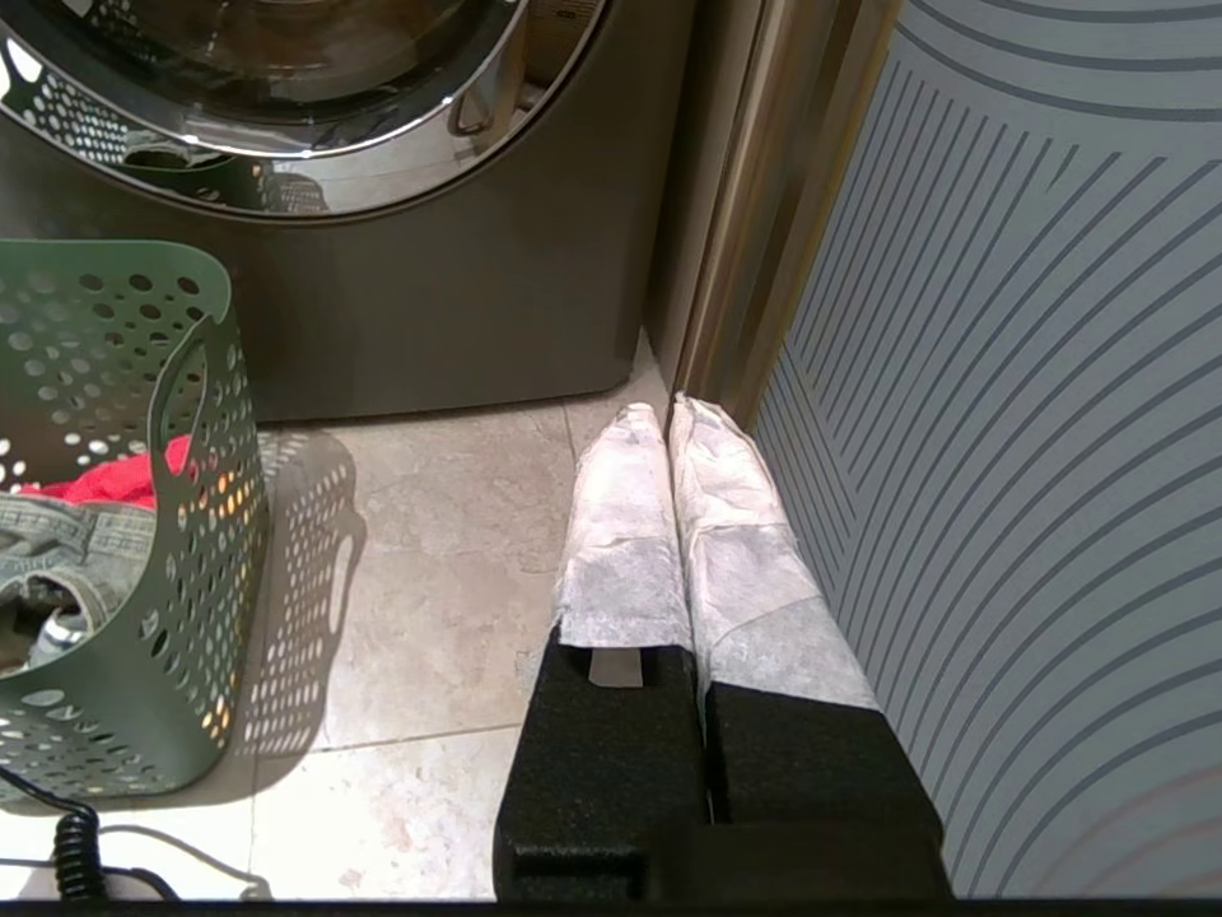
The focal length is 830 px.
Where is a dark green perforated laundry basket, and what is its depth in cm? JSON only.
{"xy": [36, 333], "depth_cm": 71.4}
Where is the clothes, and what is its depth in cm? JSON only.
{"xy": [61, 535], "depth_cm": 63.5}
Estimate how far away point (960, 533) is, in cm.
32.1
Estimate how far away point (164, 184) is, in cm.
68.6
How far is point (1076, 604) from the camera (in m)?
0.263
